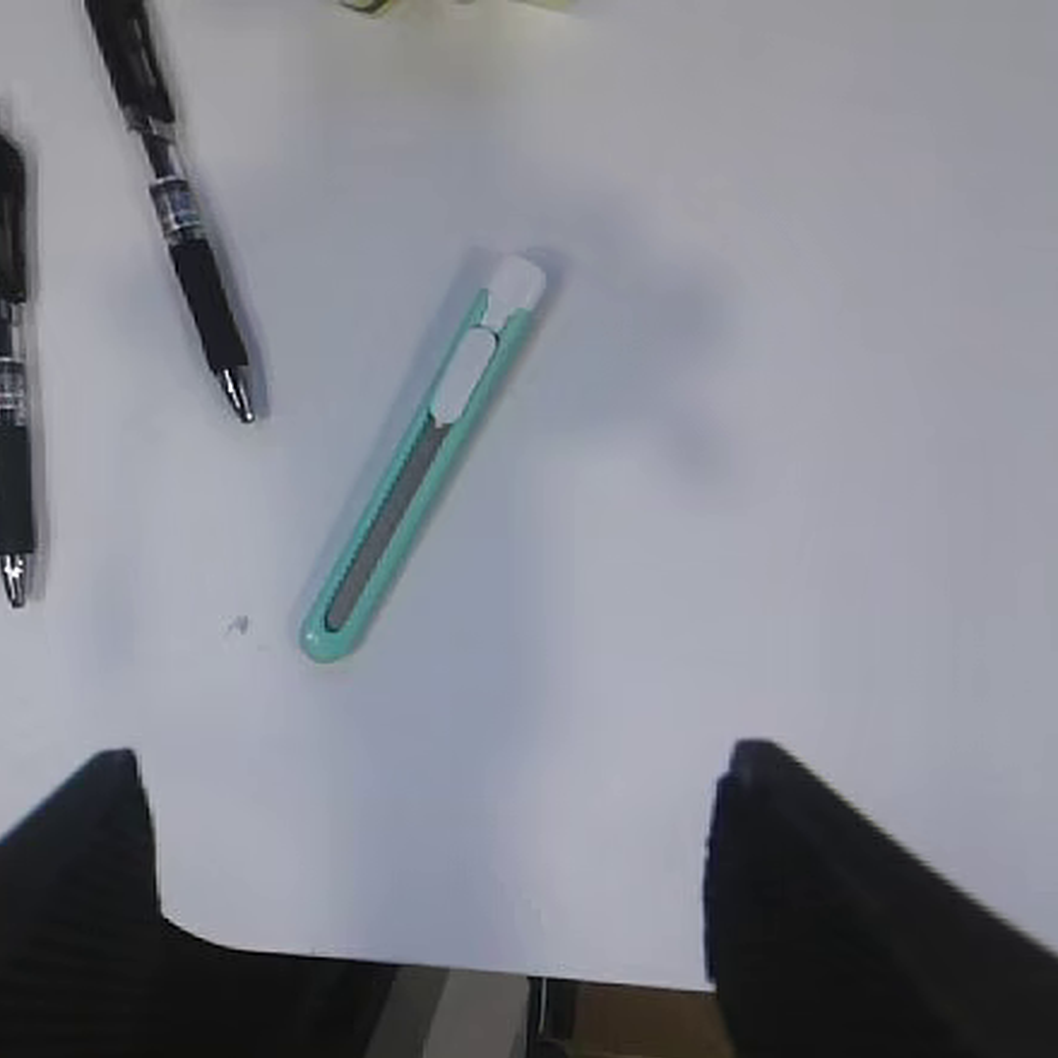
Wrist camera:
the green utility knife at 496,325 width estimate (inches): 0.7
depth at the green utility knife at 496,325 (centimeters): 32.6
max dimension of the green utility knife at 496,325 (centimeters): 12.7
